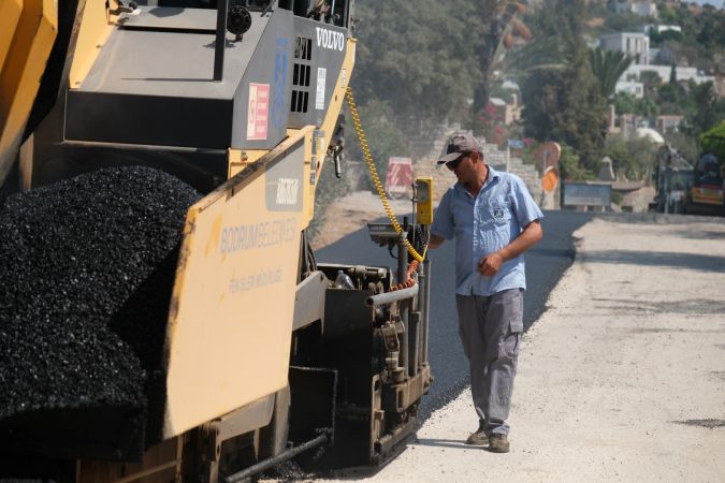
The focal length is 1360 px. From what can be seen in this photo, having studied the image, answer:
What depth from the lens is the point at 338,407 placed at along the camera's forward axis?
263 inches

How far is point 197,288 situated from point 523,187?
152 inches

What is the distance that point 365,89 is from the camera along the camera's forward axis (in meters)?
50.6

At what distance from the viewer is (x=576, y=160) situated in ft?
198

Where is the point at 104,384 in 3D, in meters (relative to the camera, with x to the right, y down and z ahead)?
(-0.76, 0.42, 4.03)

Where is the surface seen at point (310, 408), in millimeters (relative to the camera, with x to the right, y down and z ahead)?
(-235, 761, 6199)

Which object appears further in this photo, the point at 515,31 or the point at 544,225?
the point at 515,31

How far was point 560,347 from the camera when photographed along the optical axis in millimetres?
11680

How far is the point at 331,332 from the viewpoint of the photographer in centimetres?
648

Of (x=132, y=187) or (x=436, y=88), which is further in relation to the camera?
(x=436, y=88)

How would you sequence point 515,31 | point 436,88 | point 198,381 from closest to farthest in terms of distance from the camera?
1. point 198,381
2. point 436,88
3. point 515,31

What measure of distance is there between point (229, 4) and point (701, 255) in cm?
1798

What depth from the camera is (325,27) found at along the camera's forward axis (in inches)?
246

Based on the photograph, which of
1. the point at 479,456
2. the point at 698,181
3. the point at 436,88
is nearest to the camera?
the point at 479,456

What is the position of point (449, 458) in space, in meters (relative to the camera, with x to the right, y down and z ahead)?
(0.46, 1.16, 7.27)

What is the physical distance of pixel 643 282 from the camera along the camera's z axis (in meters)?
17.6

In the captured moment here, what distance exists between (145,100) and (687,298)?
477 inches

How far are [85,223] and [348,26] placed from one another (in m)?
2.77

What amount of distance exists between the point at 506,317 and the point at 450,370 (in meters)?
2.81

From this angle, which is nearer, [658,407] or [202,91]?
[202,91]

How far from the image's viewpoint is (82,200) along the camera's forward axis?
4.53 metres

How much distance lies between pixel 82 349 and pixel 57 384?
0.45 ft

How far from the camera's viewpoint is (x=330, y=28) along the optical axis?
6.33 m
